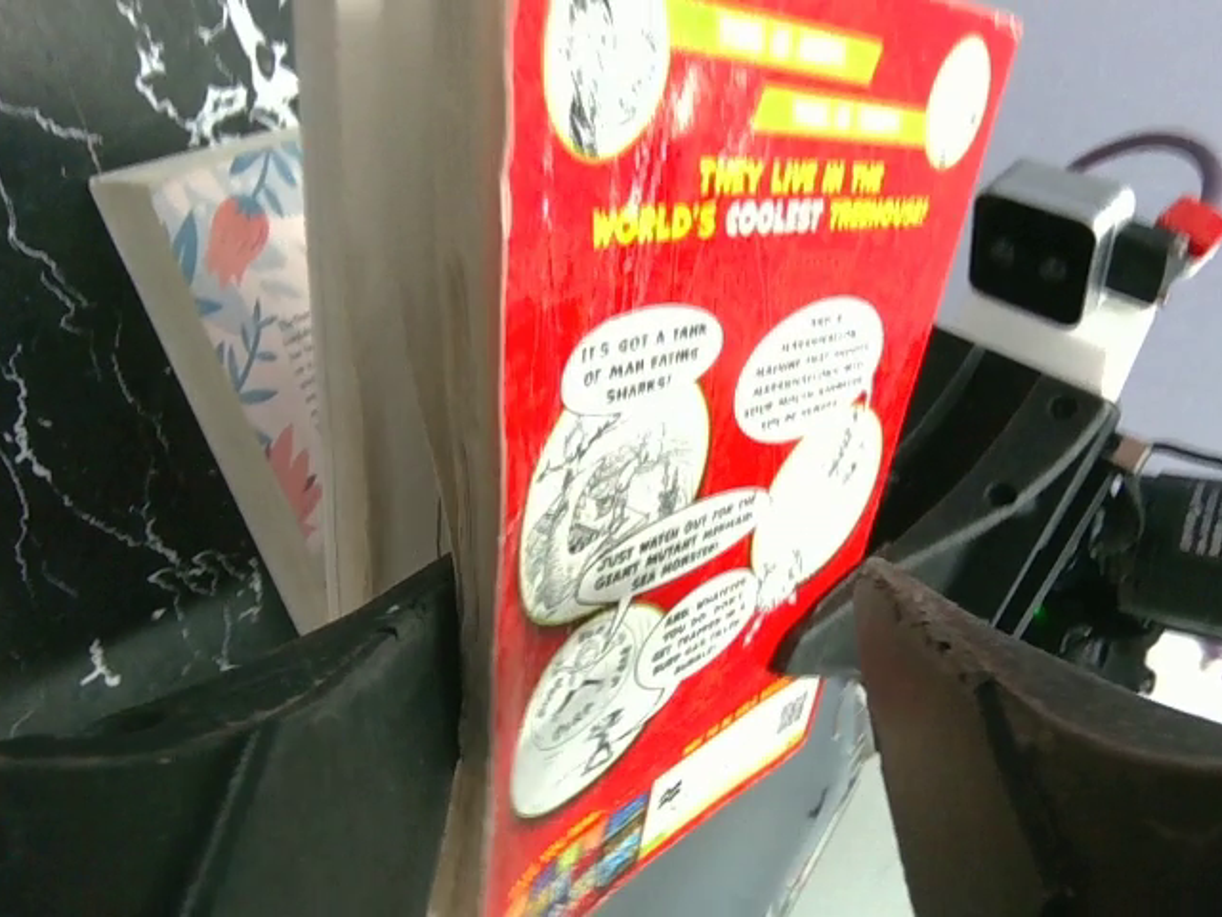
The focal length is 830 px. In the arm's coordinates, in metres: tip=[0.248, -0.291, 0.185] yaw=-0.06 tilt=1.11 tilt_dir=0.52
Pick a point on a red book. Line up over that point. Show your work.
Red book: pixel (745, 138)
Going straight down, the gripper lands at: (661, 563)
Gap right in the image ≈ 0.003 m
Gap up in the image ≈ 0.071 m
Image right, in the arm's axes = (cos(yaw), sin(yaw)) = (cos(-0.06), sin(-0.06)) = (0.998, -0.060)
Image up, in the arm's axes = (-sin(yaw), cos(yaw)) = (0.060, 0.998)
Move = gap right × image right + gap up × image up = 0.003 × (0.998, -0.060) + 0.071 × (0.060, 0.998) = (0.007, 0.071) m
New position = tip + move = (0.248, -0.291) + (0.007, 0.071) = (0.255, -0.220) m
Length of the move = √(0.007² + 0.071²) = 0.071 m
Lined up before the move (within 0.02 m)? 0.071 ≥ 0.02, so no
